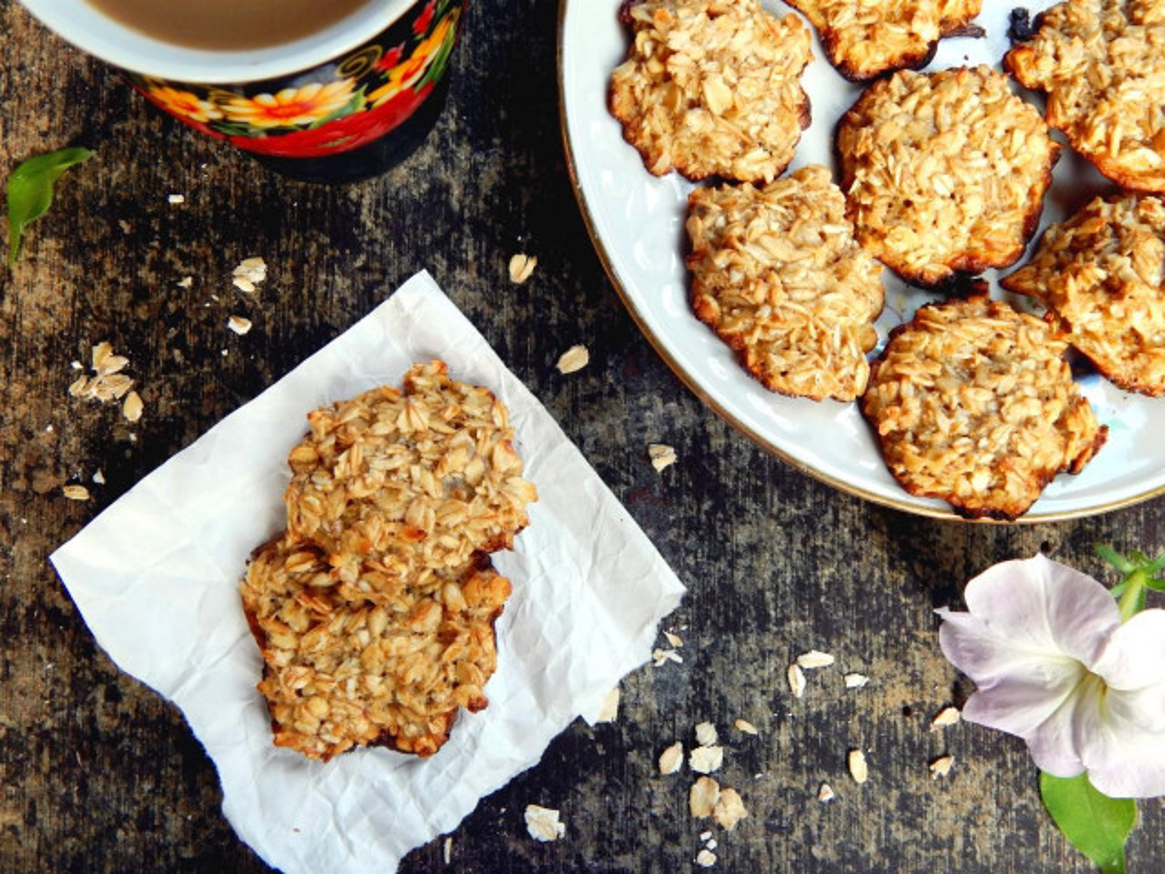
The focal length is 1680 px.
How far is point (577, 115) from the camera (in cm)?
43.1
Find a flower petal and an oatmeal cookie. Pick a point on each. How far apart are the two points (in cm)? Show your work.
Flower petal: at (1045, 607), depth ≈ 43.7 cm
Oatmeal cookie: at (368, 652), depth ≈ 43.7 cm
Difference in the image plane ≈ 17.7 cm
Depth difference = 43.7 − 43.7 = 0.0 cm
Distance = √(difference in the image plane² + depth difference²) = √(17.7² + 0.0²) = 17.7 cm
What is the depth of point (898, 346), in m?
0.443
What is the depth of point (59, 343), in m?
0.469
